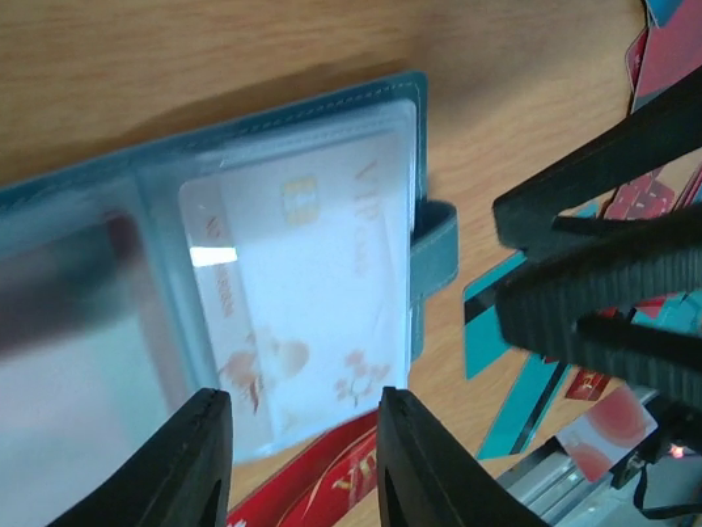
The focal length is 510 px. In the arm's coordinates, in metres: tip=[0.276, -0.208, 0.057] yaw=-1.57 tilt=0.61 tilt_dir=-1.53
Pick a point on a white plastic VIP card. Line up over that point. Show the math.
White plastic VIP card: pixel (300, 237)
Going straight down, the gripper lands at: (219, 324)
Offset right in the image ≈ 0.022 m
Offset up in the image ≈ 0.018 m
Image right, in the arm's axes = (cos(yaw), sin(yaw)) = (cos(-1.57), sin(-1.57)) = (0.001, -1.000)
Image up, in the arm's axes = (-sin(yaw), cos(yaw)) = (1.000, 0.001)
Move = offset right × image right + offset up × image up = 0.022 × (0.001, -1.000) + 0.018 × (1.000, 0.001) = (0.018, -0.022) m
New position = tip + move = (0.276, -0.208) + (0.018, -0.022) = (0.294, -0.230) m
Distance to move = √(0.018² + (-0.022)²) = 0.028 m
Lined up to begin with (within 0.02 m)? 0.028 ≥ 0.02, so no
